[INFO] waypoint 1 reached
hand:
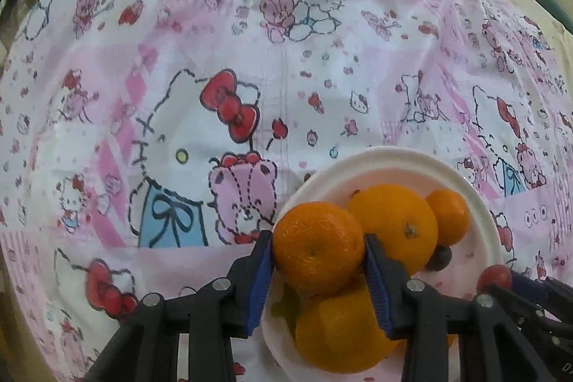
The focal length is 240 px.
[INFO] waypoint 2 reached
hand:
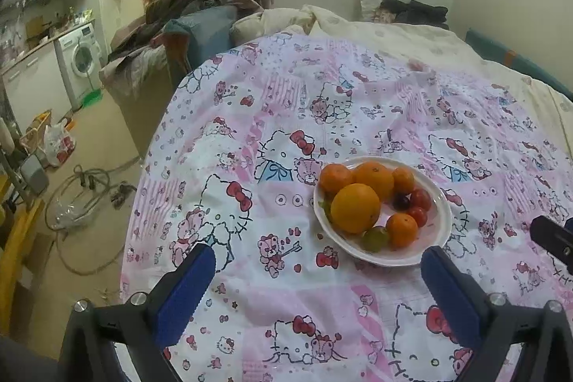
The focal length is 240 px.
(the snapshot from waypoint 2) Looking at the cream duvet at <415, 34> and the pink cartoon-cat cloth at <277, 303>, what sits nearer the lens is the pink cartoon-cat cloth.
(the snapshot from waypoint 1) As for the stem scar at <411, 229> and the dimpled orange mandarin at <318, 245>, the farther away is the stem scar.
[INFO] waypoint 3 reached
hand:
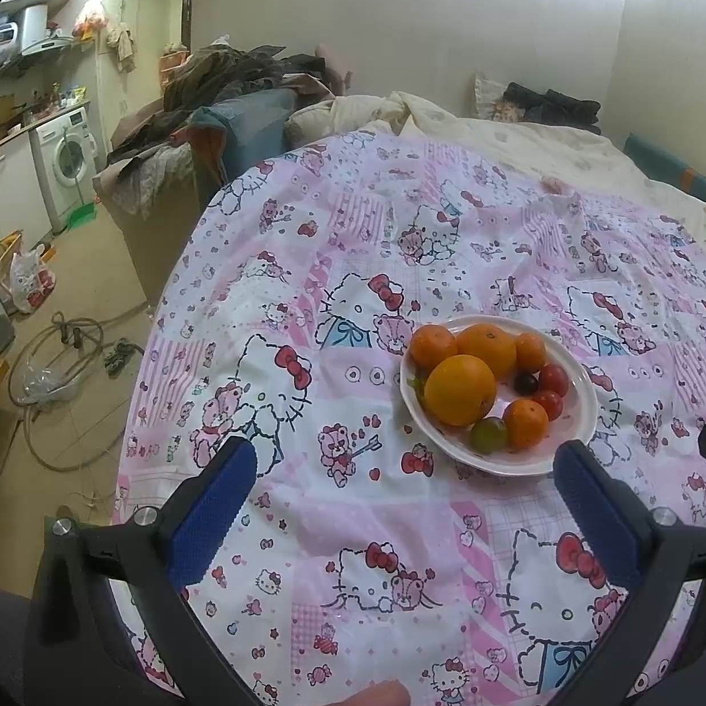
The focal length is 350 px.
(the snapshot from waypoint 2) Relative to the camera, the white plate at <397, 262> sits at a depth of 25 cm.
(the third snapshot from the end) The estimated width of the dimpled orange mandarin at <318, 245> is 4 cm.
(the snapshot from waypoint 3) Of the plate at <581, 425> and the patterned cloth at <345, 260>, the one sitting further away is the patterned cloth.
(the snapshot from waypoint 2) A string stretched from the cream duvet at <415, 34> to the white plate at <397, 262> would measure 129 cm.
